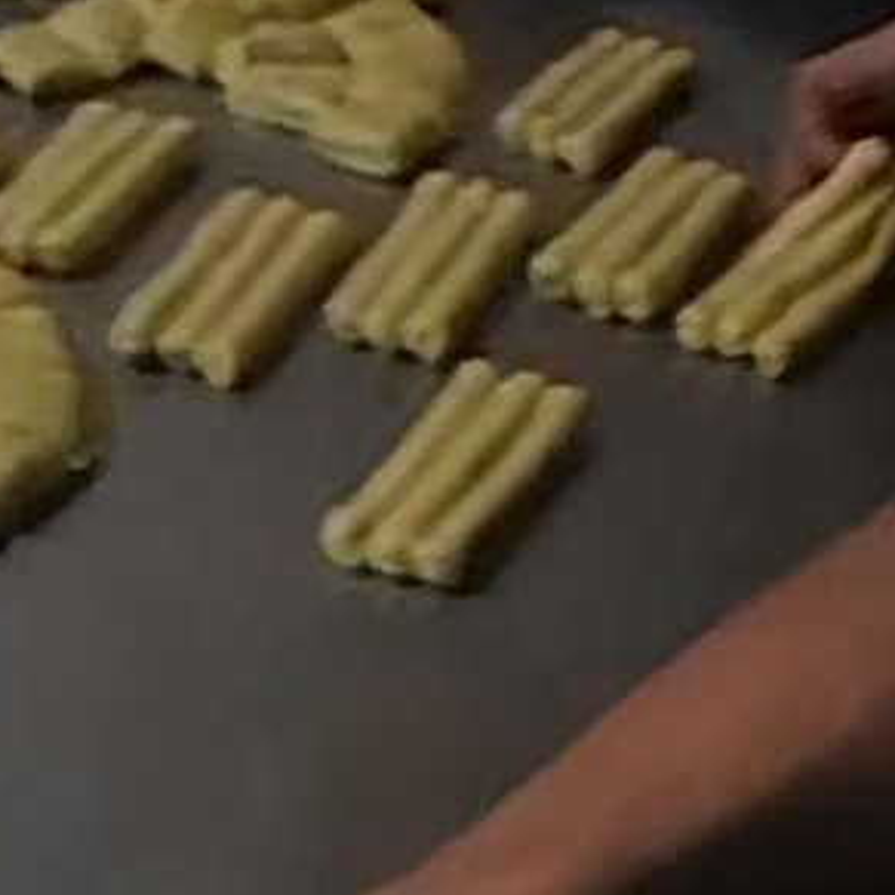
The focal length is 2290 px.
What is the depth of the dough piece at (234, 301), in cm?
76.3
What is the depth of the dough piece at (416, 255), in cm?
78.7
